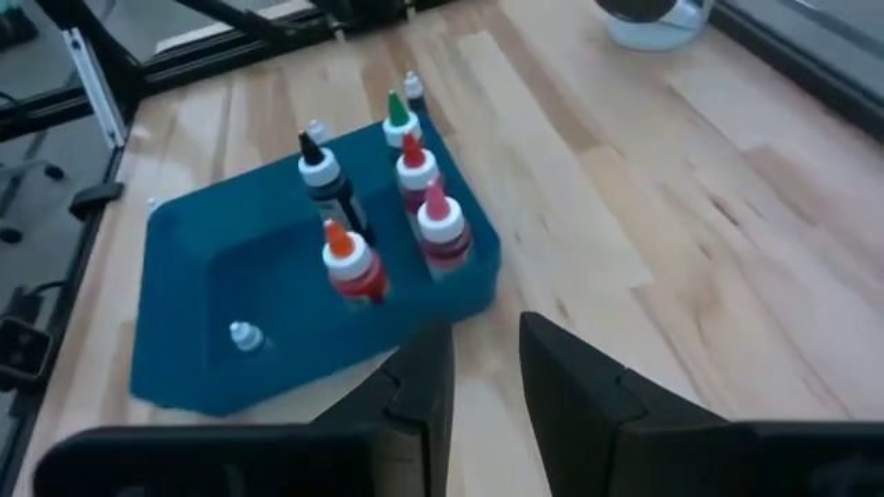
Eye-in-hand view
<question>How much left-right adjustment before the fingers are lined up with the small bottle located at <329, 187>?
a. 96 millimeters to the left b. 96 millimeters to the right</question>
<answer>a</answer>
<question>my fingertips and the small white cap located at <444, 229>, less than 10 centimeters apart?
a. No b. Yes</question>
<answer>a</answer>
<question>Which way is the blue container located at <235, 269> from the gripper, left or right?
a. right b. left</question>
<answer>b</answer>
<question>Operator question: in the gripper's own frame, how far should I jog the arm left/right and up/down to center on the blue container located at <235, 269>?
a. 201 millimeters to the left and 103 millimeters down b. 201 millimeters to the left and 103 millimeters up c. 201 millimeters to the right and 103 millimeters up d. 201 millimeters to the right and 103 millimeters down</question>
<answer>a</answer>
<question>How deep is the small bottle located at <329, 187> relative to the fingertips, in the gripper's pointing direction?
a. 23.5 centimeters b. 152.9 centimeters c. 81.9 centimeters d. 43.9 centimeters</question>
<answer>a</answer>
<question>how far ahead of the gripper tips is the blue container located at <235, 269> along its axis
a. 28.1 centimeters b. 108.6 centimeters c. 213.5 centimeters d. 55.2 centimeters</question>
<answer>a</answer>
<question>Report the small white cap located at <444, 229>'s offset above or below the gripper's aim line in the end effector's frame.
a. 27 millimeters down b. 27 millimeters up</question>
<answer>a</answer>
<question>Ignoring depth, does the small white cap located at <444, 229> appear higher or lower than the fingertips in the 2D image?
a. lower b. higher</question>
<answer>b</answer>
